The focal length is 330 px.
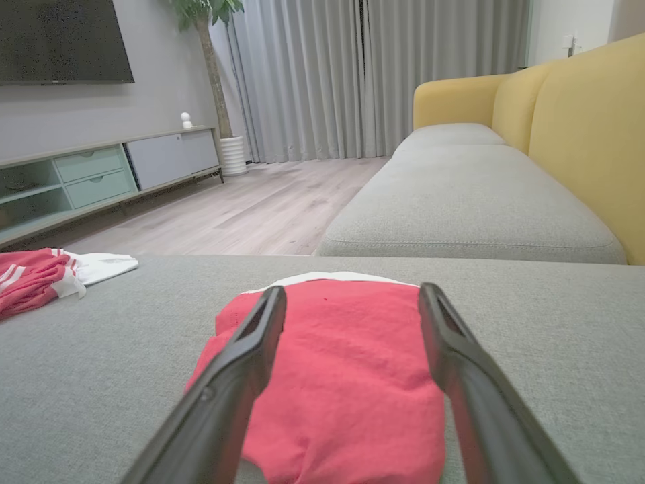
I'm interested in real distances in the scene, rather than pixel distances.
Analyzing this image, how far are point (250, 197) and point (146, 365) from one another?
2.348 metres

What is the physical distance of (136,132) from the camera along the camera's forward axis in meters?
2.774

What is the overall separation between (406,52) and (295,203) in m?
2.154

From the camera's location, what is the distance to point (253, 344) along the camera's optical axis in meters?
0.081

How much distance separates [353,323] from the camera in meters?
0.233

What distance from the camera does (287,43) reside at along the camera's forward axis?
3654 millimetres

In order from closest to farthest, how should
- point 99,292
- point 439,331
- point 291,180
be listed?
point 439,331
point 99,292
point 291,180

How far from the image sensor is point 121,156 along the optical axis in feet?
7.438

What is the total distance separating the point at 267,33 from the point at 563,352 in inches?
165.39

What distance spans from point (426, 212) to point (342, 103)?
10.979ft

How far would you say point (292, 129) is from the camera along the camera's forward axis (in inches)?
155.97

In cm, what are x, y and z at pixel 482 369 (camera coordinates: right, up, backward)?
(3.5, -2.8, -6.8)

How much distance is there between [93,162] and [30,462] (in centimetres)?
229.6

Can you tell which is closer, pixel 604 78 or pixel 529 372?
pixel 529 372

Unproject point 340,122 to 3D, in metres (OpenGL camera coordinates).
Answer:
(0.202, 1.319, -3.758)

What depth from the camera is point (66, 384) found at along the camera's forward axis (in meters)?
0.285

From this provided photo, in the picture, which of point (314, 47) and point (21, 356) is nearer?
point (21, 356)

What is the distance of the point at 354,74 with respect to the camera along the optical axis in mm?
3540

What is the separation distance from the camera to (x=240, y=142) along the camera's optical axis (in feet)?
11.415

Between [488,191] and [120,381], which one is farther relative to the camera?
[488,191]

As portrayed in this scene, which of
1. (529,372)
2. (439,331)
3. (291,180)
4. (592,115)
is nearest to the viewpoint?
(439,331)

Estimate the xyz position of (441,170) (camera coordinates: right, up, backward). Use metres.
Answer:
(0.349, 0.209, -0.962)
